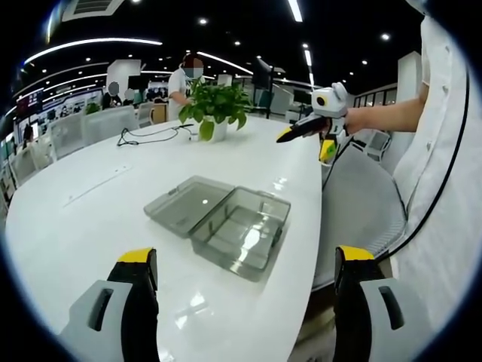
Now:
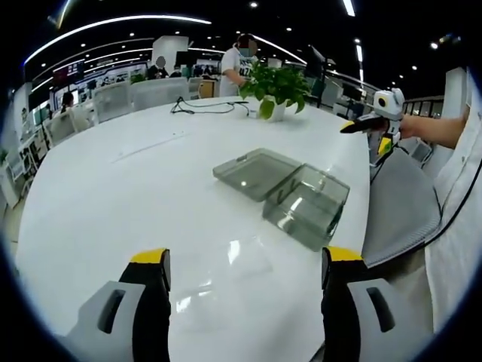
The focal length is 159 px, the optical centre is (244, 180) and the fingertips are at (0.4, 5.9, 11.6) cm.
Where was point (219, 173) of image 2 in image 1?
[149, 212]
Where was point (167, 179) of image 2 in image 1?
[108, 221]
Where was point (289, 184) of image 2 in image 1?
[221, 212]
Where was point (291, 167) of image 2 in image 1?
[224, 192]
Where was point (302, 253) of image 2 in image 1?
[240, 286]
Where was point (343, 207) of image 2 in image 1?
[282, 227]
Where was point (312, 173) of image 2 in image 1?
[247, 196]
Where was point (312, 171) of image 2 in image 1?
[247, 193]
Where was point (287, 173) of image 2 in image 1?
[217, 202]
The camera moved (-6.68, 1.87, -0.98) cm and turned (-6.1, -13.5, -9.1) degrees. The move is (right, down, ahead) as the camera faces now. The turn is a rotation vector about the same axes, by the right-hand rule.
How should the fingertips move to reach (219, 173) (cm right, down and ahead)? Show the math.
Same point in image 1: (149, 212)
Lens distortion: too large to triangulate
Estimated depth ≈ 28.7 cm
Right of the camera = (x - centre x) * depth / focal length = (219 - 244) * 28.7 / 159 = -4.5 cm
Down from the camera = (y - centre y) * depth / focal length = (173 - 180) * 28.7 / 159 = -1.3 cm
Offset = (right, down, depth) - fingertips = (-4.5, -1.3, 28.7) - (0.4, 5.9, 11.6) = (-4.9, -7.2, 17.1) cm
Would closing now pinch that exact spot? no
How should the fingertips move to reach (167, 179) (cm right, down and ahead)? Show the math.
Same point in image 1: (108, 221)
Lens distortion: too large to triangulate
Estimated depth ≈ 29.9 cm
Right of the camera ≈ -15.7 cm
Down from the camera ≈ -0.3 cm
Offset = (right, down, depth) - fingertips = (-15.7, -0.3, 29.9) - (0.4, 5.9, 11.6) = (-16.1, -6.2, 18.3) cm
Would closing now pinch that exact spot? no
